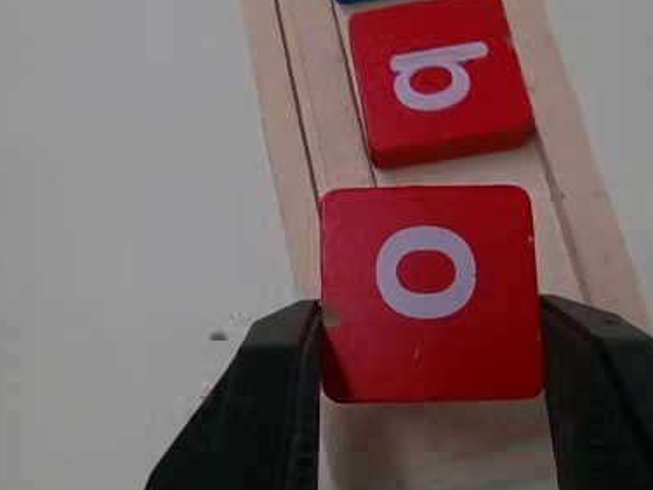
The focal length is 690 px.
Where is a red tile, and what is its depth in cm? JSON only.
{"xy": [428, 266], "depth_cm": 9.8}
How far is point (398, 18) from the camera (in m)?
0.137
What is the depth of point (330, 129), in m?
0.143
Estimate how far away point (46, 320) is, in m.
0.148
